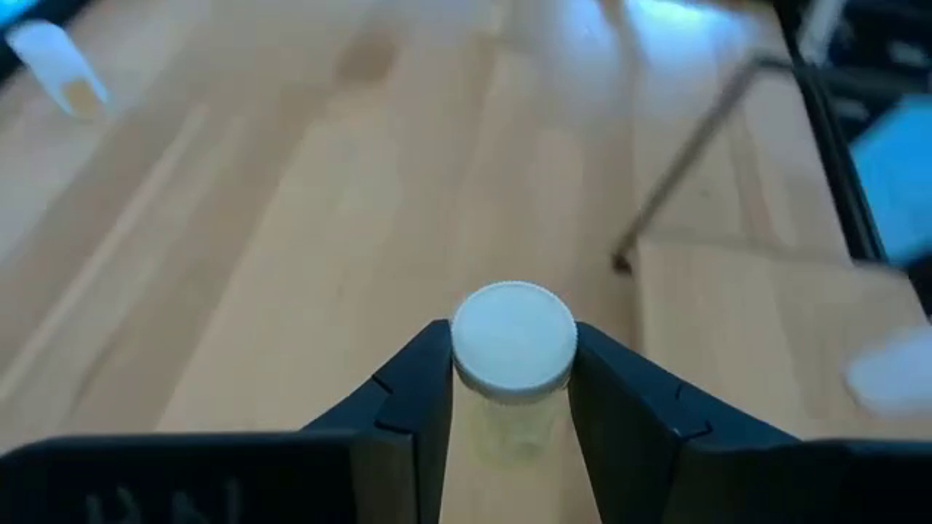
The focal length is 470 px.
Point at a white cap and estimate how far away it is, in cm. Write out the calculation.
Position in the image: (513, 319)
Edges: (453, 341), (575, 341)
Apparent size = 575 - 453 = 122 px
Actual size: about 2.5 cm
Depth = focal length * actual size / apparent size = 470 * 2.5 / 122 = 9.6 cm
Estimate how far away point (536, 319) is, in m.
0.099
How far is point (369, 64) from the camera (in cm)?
44.5
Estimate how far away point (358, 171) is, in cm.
37.9
